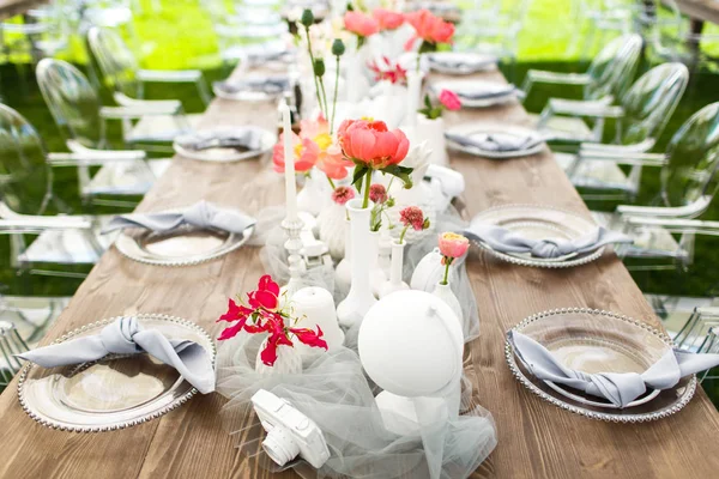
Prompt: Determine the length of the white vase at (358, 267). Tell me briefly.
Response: It's about 0.23 m long.

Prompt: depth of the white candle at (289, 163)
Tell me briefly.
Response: Its depth is about 1.87 m.

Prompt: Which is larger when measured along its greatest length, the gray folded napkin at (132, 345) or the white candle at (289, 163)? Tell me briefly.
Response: The gray folded napkin, at its longest.

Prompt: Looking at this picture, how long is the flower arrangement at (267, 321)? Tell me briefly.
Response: About 0.18 m, I think.

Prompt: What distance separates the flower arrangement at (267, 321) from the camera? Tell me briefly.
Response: I'd say 1.77 m.

